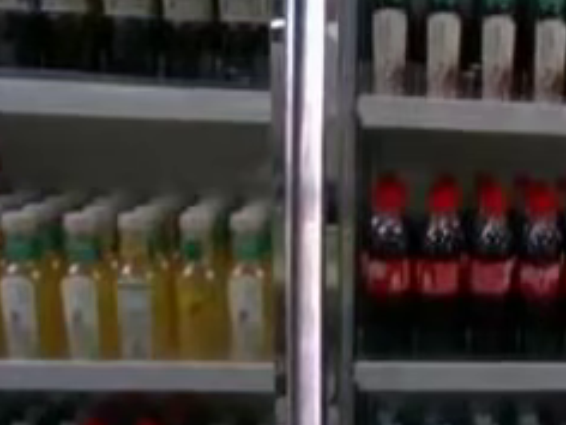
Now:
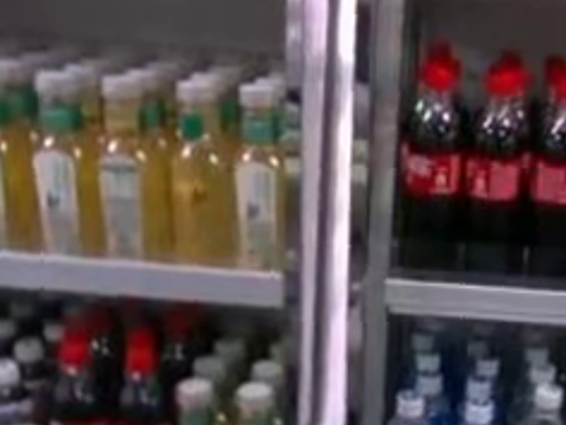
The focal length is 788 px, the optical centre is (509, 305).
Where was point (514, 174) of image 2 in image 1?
[454, 271]
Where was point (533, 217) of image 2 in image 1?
[472, 304]
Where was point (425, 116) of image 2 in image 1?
[380, 230]
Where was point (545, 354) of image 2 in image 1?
[490, 417]
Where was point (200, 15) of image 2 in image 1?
[186, 156]
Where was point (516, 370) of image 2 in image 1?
out of view
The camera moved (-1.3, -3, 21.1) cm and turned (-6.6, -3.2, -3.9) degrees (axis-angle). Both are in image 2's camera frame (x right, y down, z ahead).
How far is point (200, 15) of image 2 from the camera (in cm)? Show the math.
Same point in image 1: (186, 156)
Lens distortion: small
With the camera's turn undone = (186, 156) rotated by (6.6, 3.2, 3.9) degrees = (241, 43)
Shift in x = 241 − 200 = 41 px
Pixels from centre = 241 − 509 = -268 px
Depth = (focal length × move right − pixels from centre × move ahead) ÷ shift = (788 × (-1.3) − (-268) × 21.1) ÷ 41 = (-1024.4 − (-5654.8)) ÷ 41 = 4630.4 ÷ 41 = 112.9 cm
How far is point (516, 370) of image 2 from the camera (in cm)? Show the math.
Same point in image 1: out of view, so can't triangulate
Estimated depth ≈ 107.6 cm
